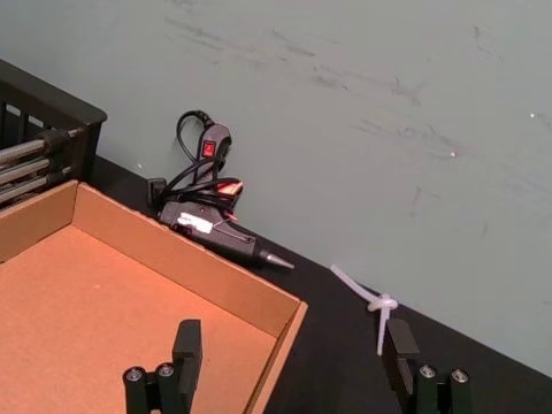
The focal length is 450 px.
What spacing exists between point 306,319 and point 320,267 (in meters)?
0.079

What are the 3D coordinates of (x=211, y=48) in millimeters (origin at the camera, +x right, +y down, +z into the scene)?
(-57, -139, 394)

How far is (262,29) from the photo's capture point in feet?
1.225

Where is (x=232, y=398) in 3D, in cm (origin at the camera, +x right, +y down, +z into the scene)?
(-2.7, 11.8, 28.2)

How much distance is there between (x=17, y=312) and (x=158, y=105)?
0.228 m

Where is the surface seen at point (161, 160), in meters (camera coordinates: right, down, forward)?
(-0.115, -0.047, 0.455)

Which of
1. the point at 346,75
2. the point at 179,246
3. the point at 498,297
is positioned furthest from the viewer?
the point at 498,297

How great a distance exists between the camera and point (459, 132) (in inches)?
14.00

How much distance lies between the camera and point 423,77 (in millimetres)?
348

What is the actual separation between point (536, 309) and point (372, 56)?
26.0 centimetres

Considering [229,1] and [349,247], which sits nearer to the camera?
[229,1]

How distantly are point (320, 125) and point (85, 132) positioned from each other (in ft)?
0.617

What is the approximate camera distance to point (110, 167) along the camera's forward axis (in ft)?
1.518

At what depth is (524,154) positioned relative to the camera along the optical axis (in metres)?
0.346

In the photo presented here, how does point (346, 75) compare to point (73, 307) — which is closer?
point (73, 307)

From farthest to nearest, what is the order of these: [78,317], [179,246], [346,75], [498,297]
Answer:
[498,297] > [346,75] > [179,246] > [78,317]

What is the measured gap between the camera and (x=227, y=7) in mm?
376

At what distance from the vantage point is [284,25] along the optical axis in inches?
14.44

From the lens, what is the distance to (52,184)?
0.336 meters

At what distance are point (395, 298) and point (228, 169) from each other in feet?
0.659

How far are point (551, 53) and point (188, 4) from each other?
0.288 metres

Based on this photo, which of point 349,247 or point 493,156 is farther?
point 349,247

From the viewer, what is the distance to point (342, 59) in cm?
36.2
